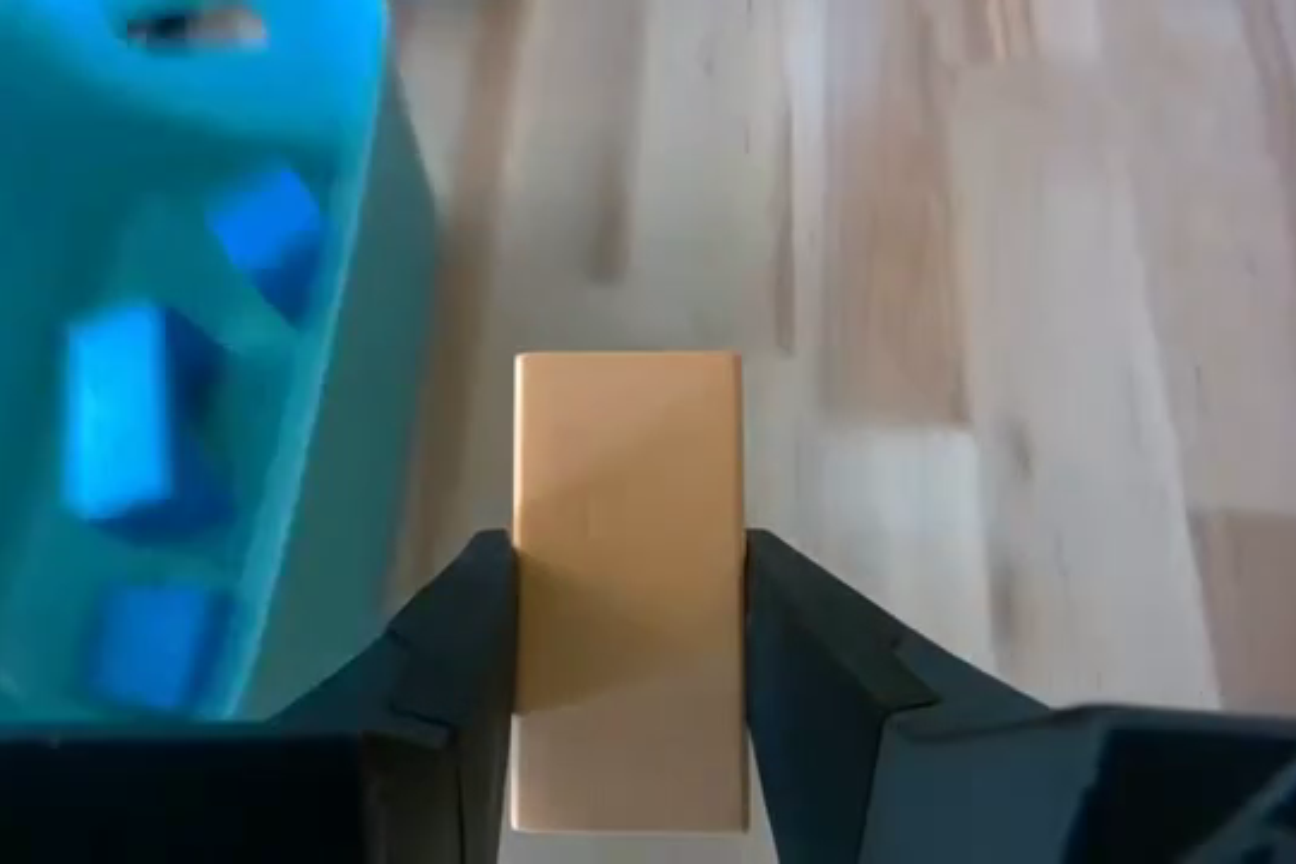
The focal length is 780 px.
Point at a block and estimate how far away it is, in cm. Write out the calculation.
Pixel: (627, 452)
Endpoints: (522, 592), (742, 592)
Span in the image = 742 − 522 = 220 px
Physical span ≈ 2.6 cm
Depth = focal length × physical span / span in the image = 780 × 2.6 / 220 = 9.2 cm
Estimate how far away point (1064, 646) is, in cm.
17.2
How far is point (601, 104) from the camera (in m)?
0.25
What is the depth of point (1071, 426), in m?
0.19
